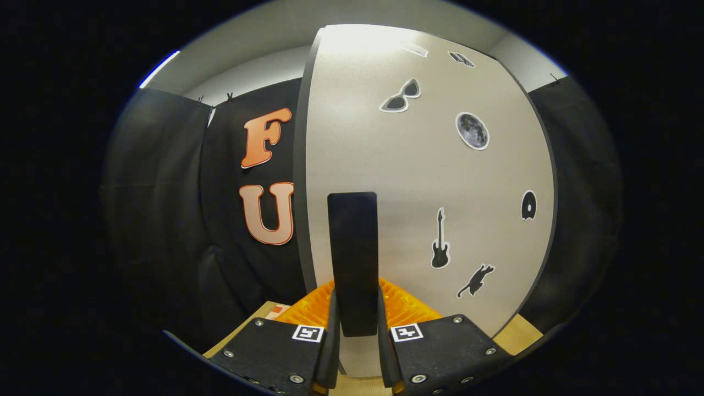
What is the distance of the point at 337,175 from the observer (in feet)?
0.472

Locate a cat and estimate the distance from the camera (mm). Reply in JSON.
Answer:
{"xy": [476, 280], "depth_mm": 148}

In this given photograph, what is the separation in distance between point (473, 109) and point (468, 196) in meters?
0.111

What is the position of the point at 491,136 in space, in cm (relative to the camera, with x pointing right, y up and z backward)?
(14.3, 8.4, -13.8)

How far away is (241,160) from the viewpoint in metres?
0.665

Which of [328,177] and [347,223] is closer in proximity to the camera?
[347,223]

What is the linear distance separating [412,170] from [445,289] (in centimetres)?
13.9

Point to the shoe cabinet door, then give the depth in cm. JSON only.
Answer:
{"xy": [429, 181], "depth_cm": 14.3}

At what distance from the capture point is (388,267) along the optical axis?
148 mm

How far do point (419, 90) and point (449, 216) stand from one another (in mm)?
145

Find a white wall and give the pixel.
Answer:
[258,71]

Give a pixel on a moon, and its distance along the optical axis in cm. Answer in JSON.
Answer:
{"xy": [472, 131], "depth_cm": 13.9}

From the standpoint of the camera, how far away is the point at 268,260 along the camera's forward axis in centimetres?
68.7

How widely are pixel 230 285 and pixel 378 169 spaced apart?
3.244ft

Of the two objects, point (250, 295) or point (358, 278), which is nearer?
point (358, 278)

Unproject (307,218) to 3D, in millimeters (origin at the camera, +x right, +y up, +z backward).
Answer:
(-41, -13, -145)

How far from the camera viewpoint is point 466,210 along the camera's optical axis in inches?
5.68

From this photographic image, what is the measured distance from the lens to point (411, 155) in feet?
0.466

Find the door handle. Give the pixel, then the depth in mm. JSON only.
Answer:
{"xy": [352, 258], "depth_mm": 109}

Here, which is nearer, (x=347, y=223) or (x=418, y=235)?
(x=347, y=223)

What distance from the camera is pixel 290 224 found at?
66.4 cm

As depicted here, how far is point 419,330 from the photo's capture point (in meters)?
0.060

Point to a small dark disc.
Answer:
(528, 205)
